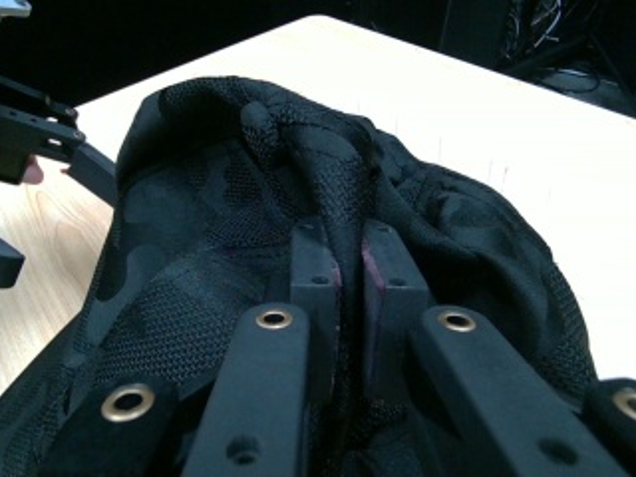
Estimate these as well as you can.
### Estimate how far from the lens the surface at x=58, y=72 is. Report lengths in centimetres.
It's 94.2 cm away.

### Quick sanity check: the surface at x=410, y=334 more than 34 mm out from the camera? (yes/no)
yes

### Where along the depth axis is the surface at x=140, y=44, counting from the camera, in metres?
Close to 1.048 m.

